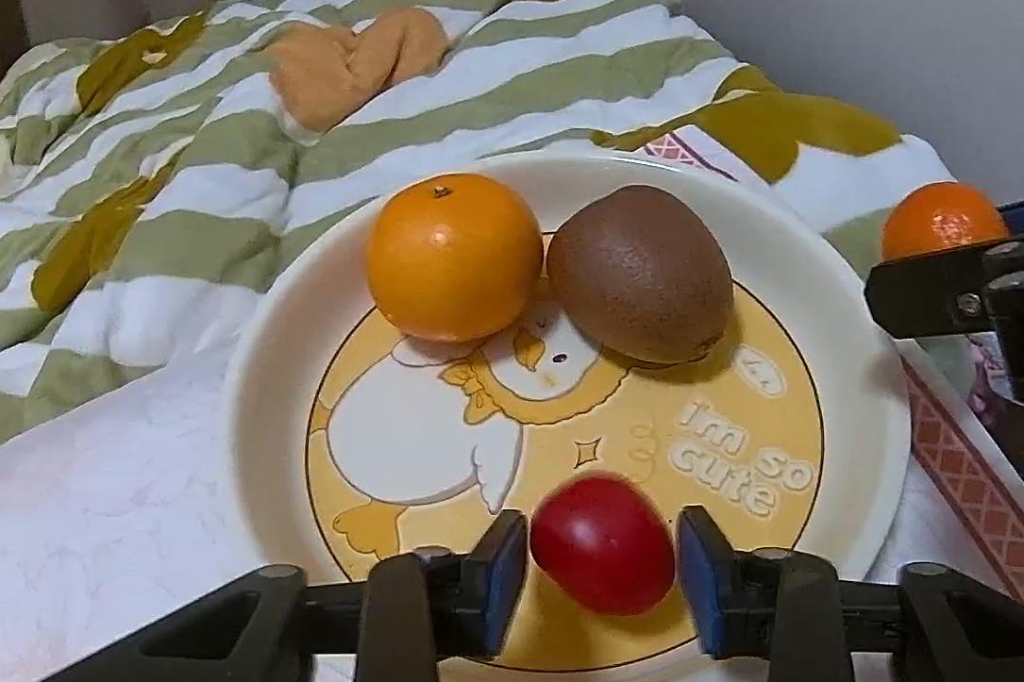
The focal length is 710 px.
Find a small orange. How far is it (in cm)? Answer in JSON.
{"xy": [455, 248], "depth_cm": 20.7}
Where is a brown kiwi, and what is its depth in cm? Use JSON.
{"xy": [639, 274], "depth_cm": 20.9}
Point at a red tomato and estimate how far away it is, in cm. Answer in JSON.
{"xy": [602, 541], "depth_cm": 14.1}
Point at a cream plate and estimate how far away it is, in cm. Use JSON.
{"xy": [371, 443], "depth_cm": 21.0}
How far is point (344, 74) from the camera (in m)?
0.67
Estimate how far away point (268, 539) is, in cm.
16.4
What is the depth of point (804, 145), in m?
0.44
